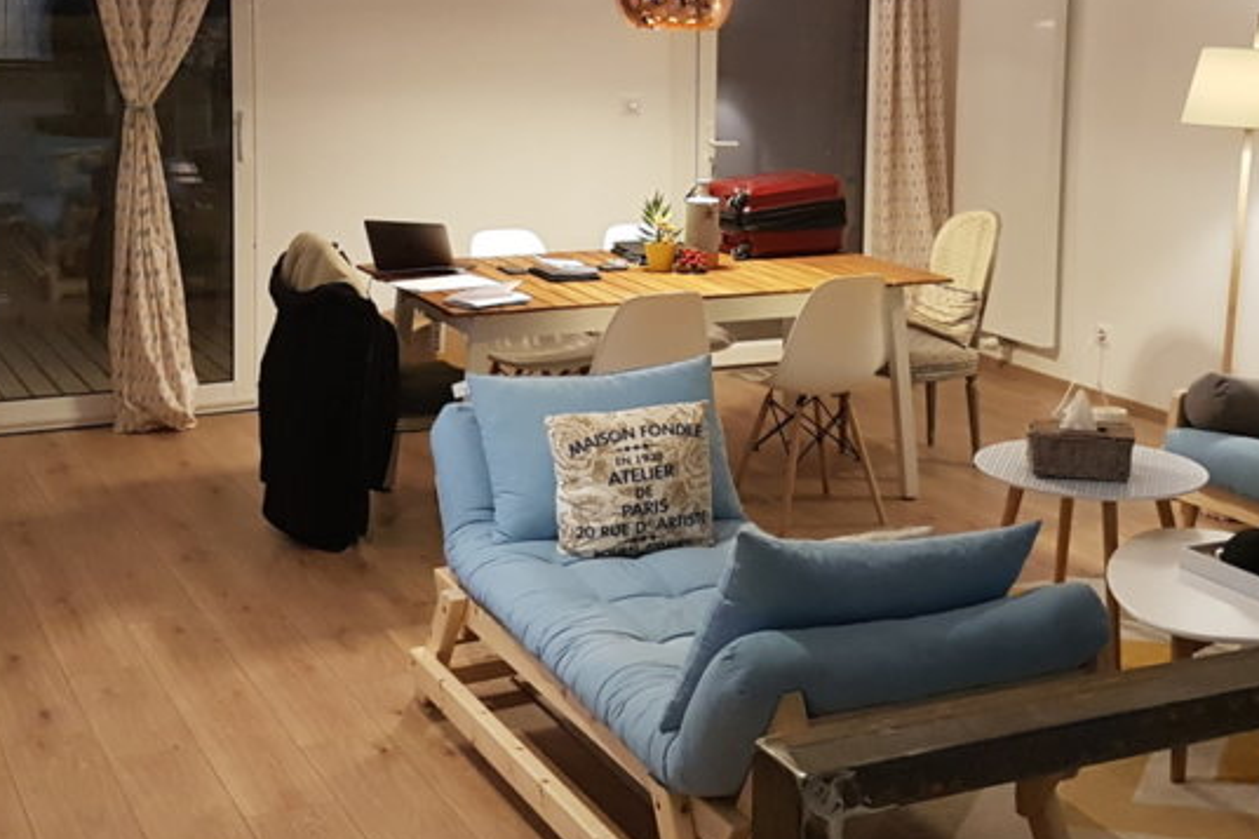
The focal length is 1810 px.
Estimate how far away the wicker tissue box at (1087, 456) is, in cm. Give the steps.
Edge pixels: (1026, 451), (1133, 453)
Real size ≈ 27.6 cm
Size in the image = sqrt((1133 - 1026)^2 + (453 - 451)^2) = 107 px
Distance = focal length * real size / size in the image = 1810 * 27.6 / 107 = 466.9 cm
